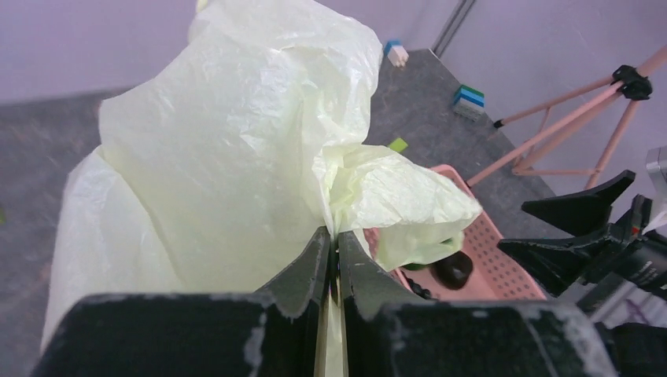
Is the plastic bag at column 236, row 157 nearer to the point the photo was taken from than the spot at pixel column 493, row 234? Yes.
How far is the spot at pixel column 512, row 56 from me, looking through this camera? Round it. 82 centimeters.
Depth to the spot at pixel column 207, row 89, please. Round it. 16 centimeters.
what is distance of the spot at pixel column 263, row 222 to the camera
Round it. 16 centimeters.
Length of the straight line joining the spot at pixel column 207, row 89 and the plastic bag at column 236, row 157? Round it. 3 centimeters.
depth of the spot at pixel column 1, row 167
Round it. 47 centimeters.
